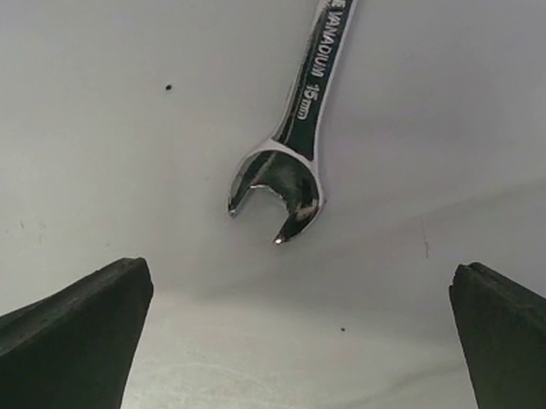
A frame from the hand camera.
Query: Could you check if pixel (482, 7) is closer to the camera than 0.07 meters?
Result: No.
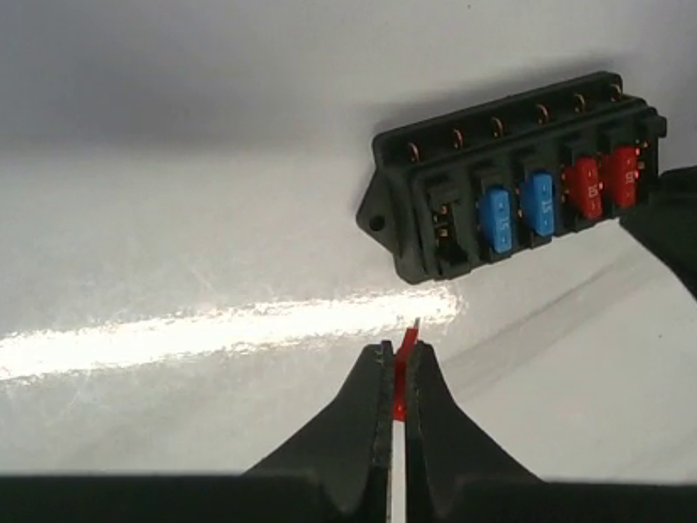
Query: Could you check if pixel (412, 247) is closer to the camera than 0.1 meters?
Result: No.
